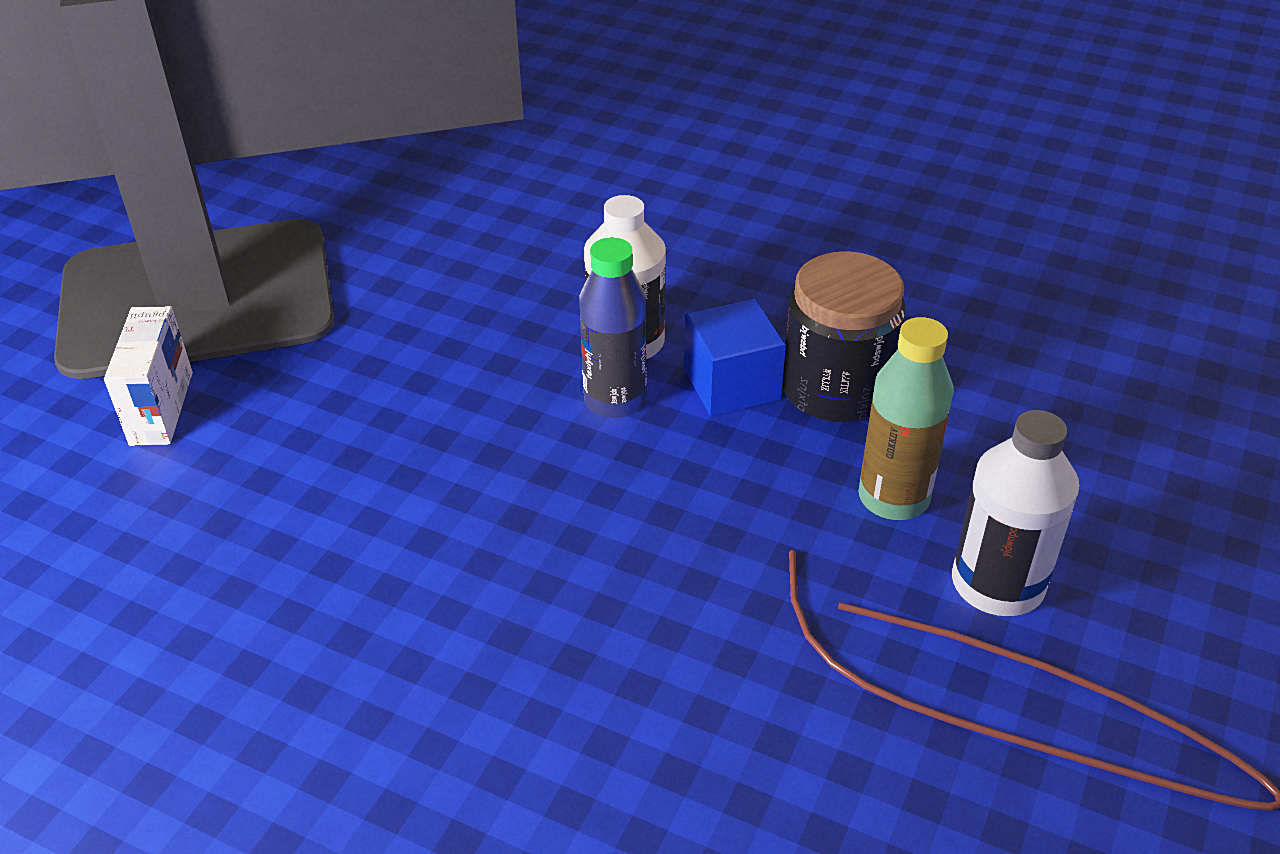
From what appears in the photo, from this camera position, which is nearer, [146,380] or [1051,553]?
[1051,553]

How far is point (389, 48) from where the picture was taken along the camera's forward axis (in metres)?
1.013

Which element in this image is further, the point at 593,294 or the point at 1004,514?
the point at 593,294

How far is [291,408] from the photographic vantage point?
3.367ft

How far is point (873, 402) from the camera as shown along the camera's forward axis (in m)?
0.894

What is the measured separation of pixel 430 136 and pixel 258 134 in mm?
296

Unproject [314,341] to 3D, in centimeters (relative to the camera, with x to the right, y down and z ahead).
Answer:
(-26.5, -7.0, 108.4)

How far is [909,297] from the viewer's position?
1.121 m

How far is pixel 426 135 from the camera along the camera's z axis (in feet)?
4.302

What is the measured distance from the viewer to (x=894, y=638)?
864mm

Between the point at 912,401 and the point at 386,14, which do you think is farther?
the point at 386,14

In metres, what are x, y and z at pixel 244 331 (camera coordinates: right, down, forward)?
(-0.320, -0.077, 1.078)

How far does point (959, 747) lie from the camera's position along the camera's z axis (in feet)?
2.639

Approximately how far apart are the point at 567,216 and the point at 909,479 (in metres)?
0.451

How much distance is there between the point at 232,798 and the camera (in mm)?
782

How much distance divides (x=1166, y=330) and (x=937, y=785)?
49.0 centimetres

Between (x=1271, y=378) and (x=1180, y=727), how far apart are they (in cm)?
36.3
